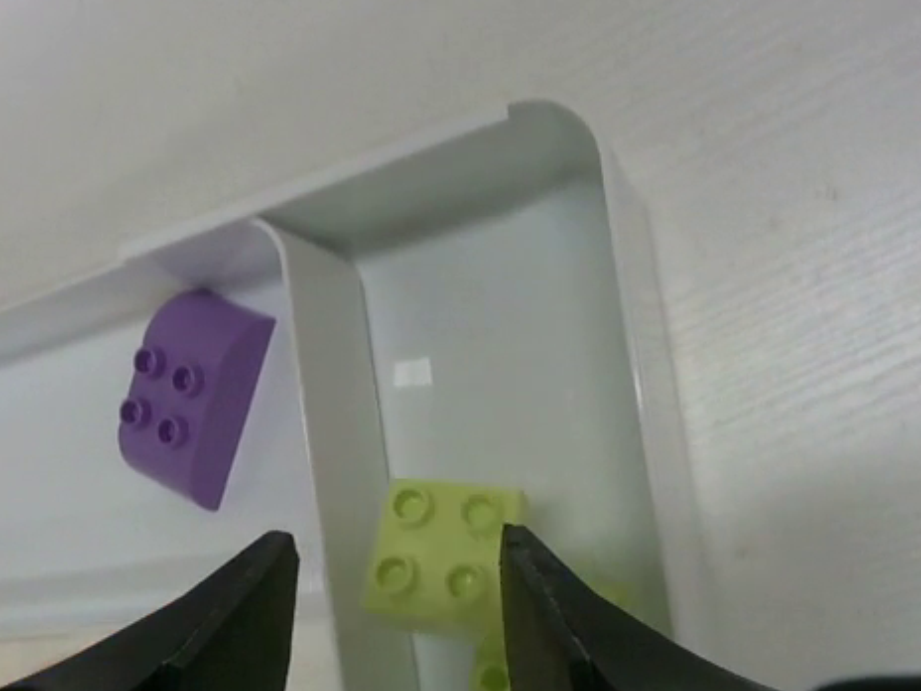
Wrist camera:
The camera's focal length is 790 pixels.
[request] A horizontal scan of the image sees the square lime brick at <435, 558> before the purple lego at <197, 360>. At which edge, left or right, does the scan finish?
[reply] left
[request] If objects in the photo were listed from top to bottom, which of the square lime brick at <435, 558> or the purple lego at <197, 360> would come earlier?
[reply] the purple lego
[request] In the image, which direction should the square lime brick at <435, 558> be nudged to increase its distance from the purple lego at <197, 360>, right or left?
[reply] right
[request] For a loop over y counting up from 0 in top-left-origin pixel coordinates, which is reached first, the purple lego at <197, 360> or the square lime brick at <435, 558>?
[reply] the purple lego
